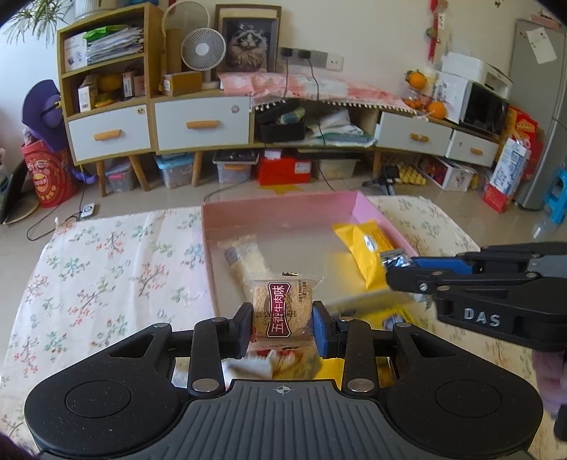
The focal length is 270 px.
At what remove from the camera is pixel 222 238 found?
0.365 metres

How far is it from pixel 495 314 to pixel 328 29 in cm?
136.3

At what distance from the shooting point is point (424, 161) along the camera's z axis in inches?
57.47

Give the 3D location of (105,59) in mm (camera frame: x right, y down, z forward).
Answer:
(-643, -664, 605)

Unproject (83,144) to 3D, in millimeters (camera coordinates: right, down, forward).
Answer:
(-814, -408, 789)

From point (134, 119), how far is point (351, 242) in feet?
3.039

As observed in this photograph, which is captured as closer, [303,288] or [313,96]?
[303,288]

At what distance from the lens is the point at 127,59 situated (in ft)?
2.116

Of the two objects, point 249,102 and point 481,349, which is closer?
point 481,349

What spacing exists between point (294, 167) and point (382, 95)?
537 millimetres

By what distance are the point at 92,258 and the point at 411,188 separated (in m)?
1.408

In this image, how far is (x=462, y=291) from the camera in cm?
11.7

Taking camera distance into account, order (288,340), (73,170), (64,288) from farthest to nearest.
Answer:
1. (73,170)
2. (64,288)
3. (288,340)

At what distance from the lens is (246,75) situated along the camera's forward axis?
0.884m

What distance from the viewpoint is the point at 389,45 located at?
1.010 meters

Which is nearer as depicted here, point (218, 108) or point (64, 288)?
point (64, 288)

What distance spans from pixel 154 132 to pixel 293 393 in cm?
105.9

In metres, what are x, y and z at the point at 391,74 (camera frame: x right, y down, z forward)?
(0.573, -0.914, 1.120)

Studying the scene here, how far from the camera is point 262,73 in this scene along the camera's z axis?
3.024ft

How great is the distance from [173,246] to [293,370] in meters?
0.238

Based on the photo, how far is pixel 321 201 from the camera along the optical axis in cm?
41.1

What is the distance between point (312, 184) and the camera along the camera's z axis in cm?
117.1

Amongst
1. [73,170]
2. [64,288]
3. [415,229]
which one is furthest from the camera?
[73,170]
